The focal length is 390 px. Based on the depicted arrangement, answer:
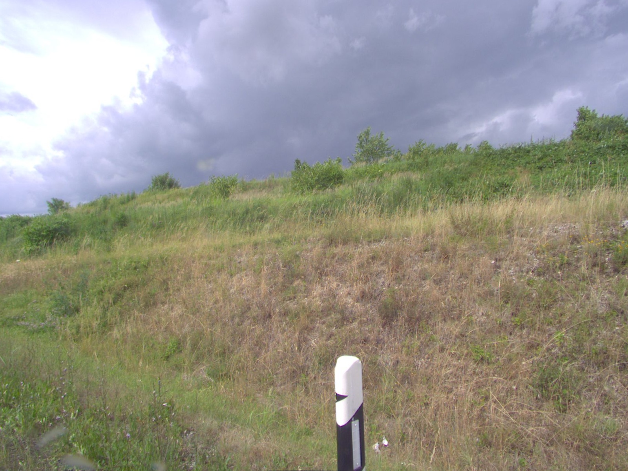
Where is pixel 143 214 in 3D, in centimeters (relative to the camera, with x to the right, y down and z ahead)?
(-1012, -118, 2244)

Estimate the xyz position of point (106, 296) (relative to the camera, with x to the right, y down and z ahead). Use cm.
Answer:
(-492, 139, 893)

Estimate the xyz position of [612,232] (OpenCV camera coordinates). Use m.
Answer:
(4.23, -0.03, 5.64)

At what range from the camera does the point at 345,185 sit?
64.9 ft

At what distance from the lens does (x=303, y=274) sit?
7.21 meters

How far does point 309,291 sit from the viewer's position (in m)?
6.91

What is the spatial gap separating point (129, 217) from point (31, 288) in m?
11.7

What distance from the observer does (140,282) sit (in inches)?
358

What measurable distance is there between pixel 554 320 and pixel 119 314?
7910mm

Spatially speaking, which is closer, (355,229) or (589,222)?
(589,222)

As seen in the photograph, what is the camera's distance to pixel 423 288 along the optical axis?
19.7 ft

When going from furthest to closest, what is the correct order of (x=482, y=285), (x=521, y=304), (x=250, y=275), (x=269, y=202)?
(x=269, y=202) > (x=250, y=275) > (x=482, y=285) > (x=521, y=304)

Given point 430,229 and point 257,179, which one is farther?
point 257,179

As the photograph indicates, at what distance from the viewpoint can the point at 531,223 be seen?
687 cm

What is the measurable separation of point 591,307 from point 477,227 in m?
2.34

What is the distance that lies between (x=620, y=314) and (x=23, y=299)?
12037mm

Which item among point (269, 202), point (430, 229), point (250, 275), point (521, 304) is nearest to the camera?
point (521, 304)

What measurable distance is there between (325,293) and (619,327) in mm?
3969

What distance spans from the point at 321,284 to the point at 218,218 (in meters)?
12.5

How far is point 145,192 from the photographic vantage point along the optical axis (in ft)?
113

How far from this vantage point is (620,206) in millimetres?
6623

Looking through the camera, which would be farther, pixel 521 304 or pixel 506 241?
pixel 506 241

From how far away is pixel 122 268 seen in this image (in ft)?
32.6
